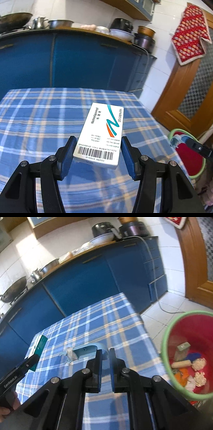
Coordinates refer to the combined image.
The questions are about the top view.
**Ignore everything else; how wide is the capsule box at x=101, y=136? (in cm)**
4.8

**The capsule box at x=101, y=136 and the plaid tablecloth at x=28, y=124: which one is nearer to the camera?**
capsule box

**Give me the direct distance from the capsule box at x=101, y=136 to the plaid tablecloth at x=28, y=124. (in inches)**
8.1

